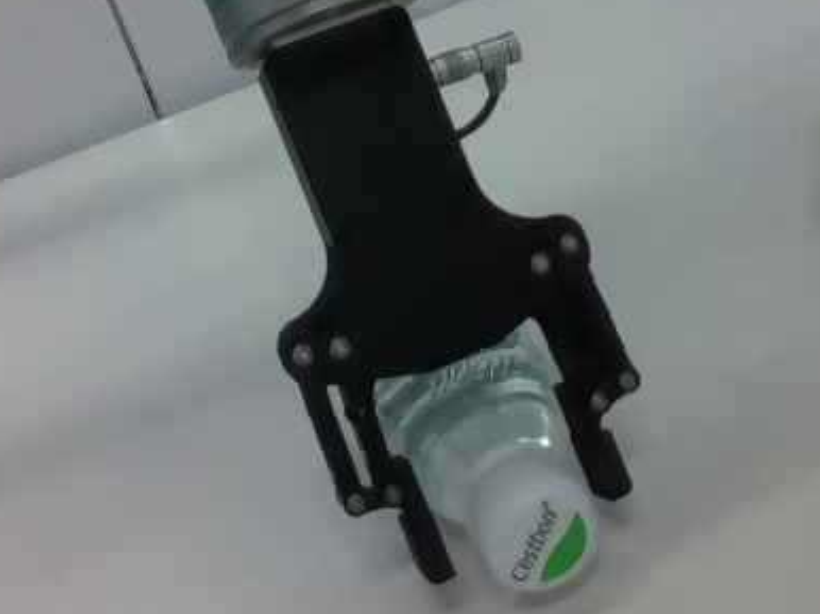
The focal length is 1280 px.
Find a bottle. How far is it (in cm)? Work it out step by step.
Position in the image: (481, 432)
Edges: (428, 501), (568, 446)
Size in pixels = √((568 - 428)² + (501 - 446)²) = 150 px
Real size ≈ 4.5 cm
Distance = focal length · real size / size in pixels = 1280 · 4.5 / 150 = 38.4 cm
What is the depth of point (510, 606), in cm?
36.4
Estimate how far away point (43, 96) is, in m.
0.860
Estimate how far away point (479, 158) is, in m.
0.663
